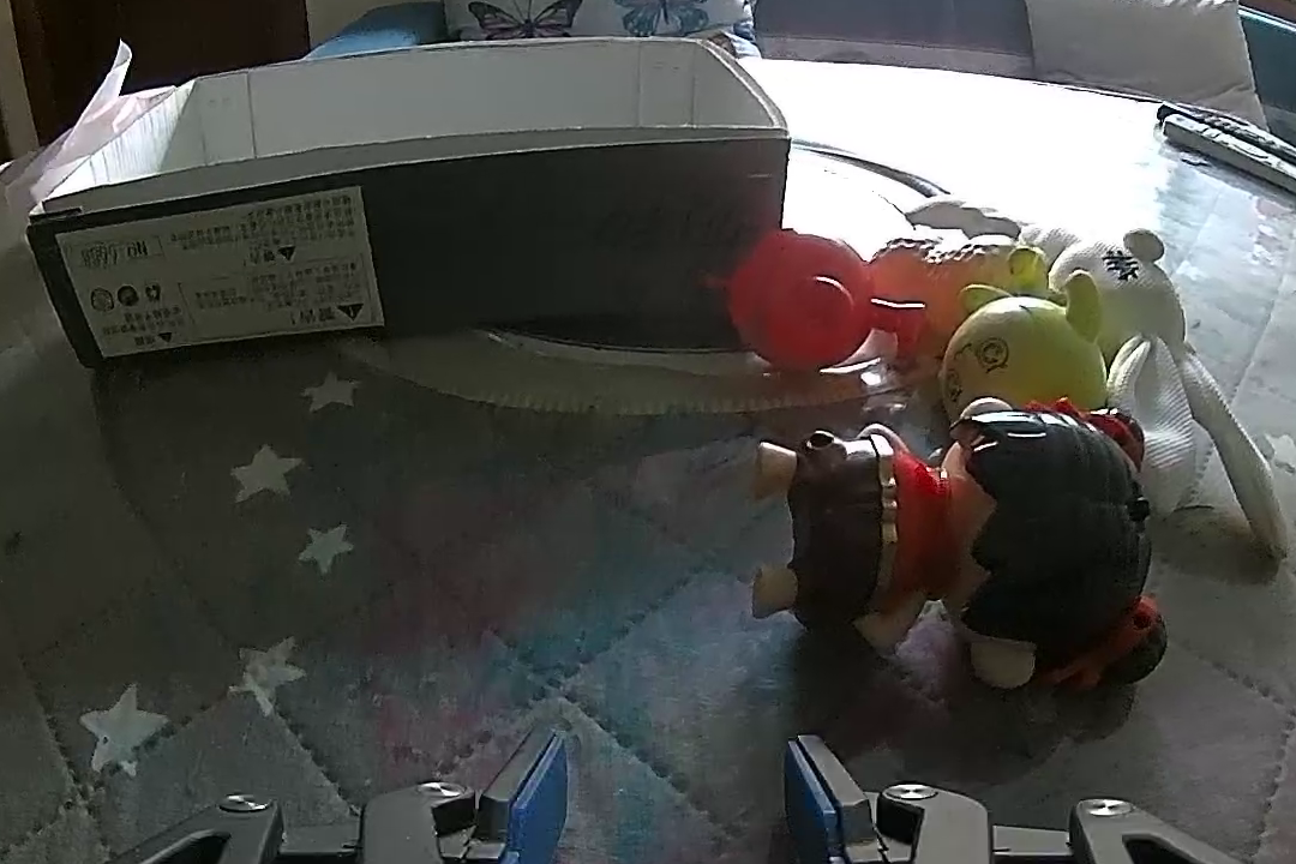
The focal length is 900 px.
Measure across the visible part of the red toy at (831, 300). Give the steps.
Physical span ≈ 4.4 cm
Endpoints: (780, 367), (863, 259)
Span in the image = √((863 − 780)² + (367 − 259)²) = 136 px
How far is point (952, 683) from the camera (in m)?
0.193
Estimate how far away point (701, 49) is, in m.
0.384
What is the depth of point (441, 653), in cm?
20.0
